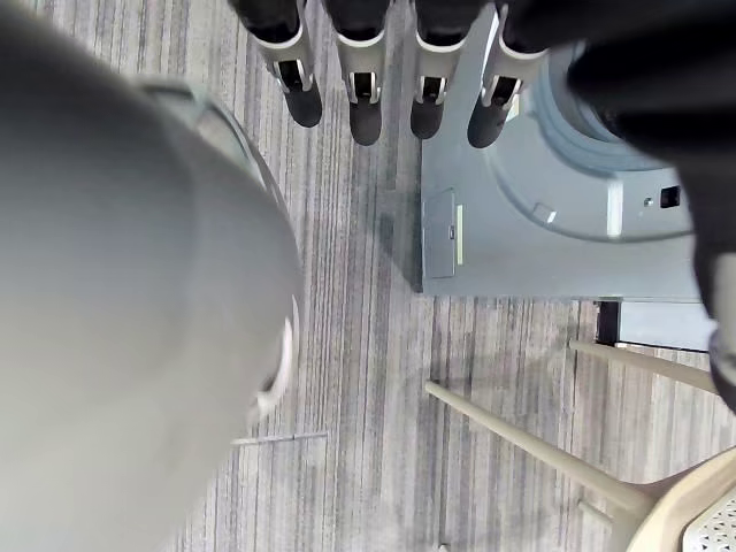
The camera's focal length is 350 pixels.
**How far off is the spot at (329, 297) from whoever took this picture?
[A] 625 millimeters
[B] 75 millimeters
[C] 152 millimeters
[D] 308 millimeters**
[A] 625 millimeters

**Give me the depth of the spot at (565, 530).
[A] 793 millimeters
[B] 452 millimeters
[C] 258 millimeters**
[A] 793 millimeters

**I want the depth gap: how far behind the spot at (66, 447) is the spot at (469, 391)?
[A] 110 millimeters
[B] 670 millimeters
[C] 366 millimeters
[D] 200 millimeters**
[B] 670 millimeters

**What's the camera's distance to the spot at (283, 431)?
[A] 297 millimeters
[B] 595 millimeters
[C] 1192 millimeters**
[B] 595 millimeters

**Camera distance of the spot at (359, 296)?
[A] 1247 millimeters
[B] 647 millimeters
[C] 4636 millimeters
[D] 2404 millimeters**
[B] 647 millimeters

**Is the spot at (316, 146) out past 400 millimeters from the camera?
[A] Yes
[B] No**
[A] Yes

